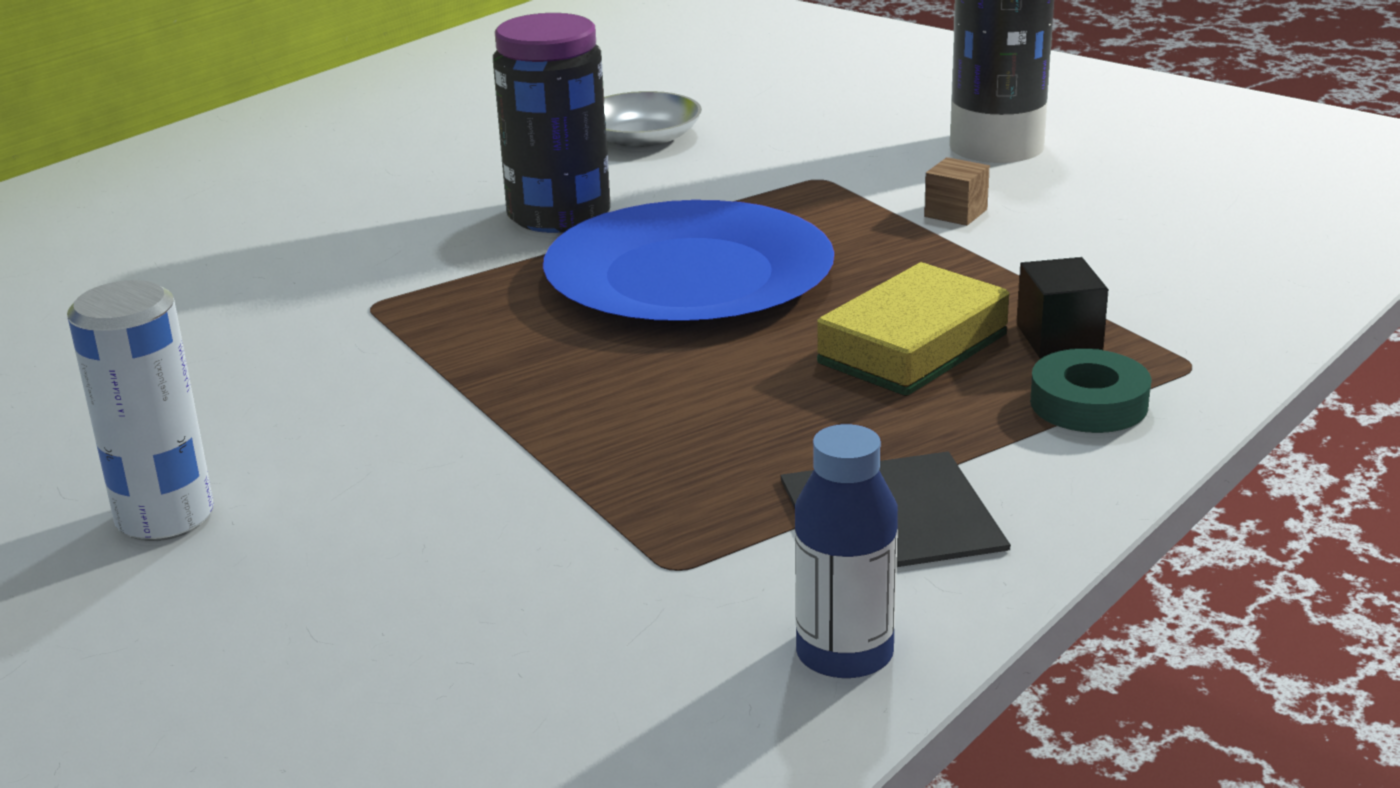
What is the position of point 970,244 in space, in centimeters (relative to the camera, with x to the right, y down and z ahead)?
(19.3, -10.7, 125.7)

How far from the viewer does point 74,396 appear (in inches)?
43.23

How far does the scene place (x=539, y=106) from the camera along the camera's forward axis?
4.088 ft

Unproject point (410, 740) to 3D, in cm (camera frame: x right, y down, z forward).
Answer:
(-13.1, 15.7, 79.8)

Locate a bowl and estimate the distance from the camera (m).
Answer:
(648,117), 1.494 m

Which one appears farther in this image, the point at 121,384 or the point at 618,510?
the point at 618,510

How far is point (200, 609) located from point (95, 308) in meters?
0.162

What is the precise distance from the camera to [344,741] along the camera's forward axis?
799mm

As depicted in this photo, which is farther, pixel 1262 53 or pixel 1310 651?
pixel 1262 53

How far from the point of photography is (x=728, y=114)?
4.956 ft

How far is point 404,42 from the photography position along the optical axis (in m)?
1.714

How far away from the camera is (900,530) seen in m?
0.927

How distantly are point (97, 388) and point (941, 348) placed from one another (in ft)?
1.597

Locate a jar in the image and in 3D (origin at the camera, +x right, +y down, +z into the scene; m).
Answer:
[551,120], at (-0.105, -0.194, 1.251)

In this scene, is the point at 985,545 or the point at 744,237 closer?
the point at 985,545

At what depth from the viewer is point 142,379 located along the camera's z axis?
2.956 feet

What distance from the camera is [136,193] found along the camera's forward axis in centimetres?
139.4

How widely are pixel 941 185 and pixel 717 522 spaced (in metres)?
0.436

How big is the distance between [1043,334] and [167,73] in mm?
830
